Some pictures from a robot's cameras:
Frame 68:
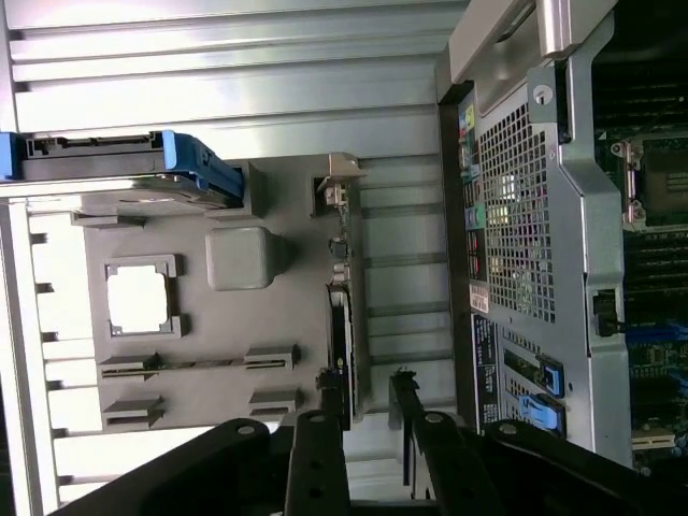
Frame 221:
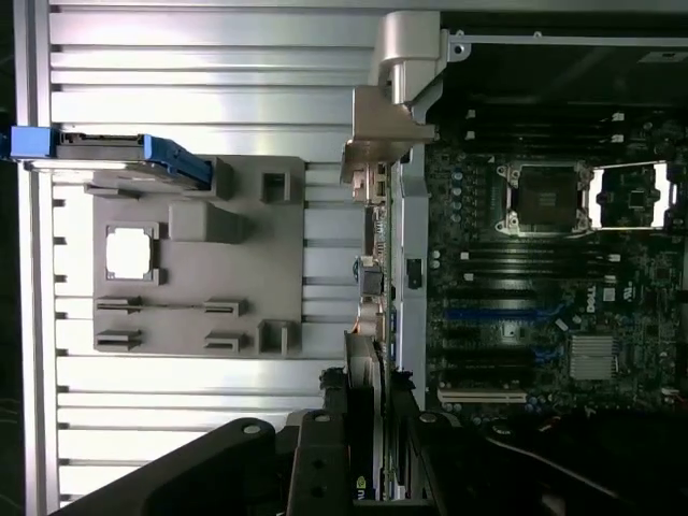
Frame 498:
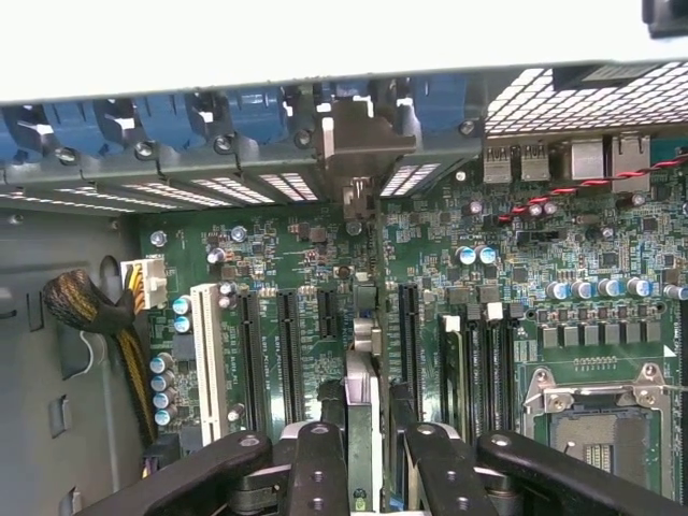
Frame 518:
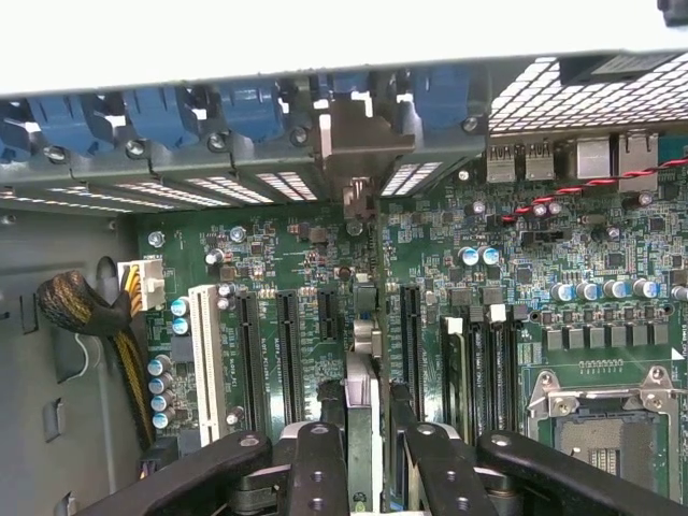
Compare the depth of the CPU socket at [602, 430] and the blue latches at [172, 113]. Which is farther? The CPU socket sits farther back.
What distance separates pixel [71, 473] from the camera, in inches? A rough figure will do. 7 inches.
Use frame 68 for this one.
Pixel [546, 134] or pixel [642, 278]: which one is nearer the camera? Pretty sure it's pixel [546, 134].
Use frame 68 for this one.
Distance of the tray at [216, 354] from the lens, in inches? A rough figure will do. 13 inches or so.
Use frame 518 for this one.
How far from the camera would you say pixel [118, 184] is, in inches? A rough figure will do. Approximately 5 inches.
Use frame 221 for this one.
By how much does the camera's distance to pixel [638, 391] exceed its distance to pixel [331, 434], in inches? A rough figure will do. Depth difference is 13 inches.
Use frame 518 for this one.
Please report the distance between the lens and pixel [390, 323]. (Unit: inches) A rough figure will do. It's roughly 8 inches from the lens.
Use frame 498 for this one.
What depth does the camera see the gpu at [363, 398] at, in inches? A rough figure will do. Looks like 5 inches.
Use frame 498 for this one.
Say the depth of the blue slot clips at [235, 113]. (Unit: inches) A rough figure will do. The camera is 4 inches from the blue slot clips at [235, 113].
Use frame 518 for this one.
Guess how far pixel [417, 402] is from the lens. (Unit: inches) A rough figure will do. 8 inches from the camera.
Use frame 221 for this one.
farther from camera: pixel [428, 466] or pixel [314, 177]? That would be pixel [314, 177].
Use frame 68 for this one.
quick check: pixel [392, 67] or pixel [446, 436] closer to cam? It's pixel [446, 436].
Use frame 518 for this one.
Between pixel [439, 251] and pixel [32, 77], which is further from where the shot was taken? That's pixel [439, 251].
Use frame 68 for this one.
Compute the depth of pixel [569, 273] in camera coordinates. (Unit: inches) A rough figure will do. I'd estimate 7 inches.
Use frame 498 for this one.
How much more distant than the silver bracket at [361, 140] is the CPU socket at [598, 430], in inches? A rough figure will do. Around 4 inches, I think.
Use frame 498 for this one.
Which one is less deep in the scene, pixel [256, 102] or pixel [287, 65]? Pixel [287, 65].
